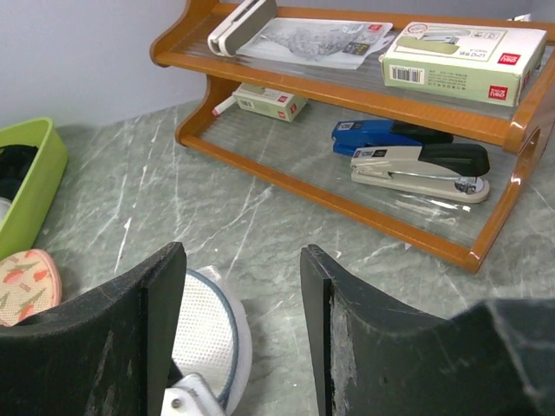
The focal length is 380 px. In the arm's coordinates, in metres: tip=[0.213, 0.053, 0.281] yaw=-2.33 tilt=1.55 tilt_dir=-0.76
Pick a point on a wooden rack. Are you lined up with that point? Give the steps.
Wooden rack: at (513, 129)
Going straight down, the gripper lands at: (346, 400)
Gap right in the picture: about 0.167 m
Gap up in the picture: about 0.134 m
Picture right, in the arm's axes = (cos(yaw), sin(yaw)) = (cos(-2.33), sin(-2.33)) = (-0.688, -0.725)
Picture up, in the arm's axes = (-sin(yaw), cos(yaw)) = (0.725, -0.688)
Move = gap right * picture right + gap up * picture up = 0.167 * (-0.688, -0.725) + 0.134 * (0.725, -0.688) = (-0.018, -0.213) m
Goal = tip + move = (0.213, 0.053) + (-0.018, -0.213) = (0.195, -0.160) m
Length of the move = sqrt((-0.018)^2 + (-0.213)^2) = 0.214 m
Lined up (within 0.02 m)? 0.214 >= 0.02, so no
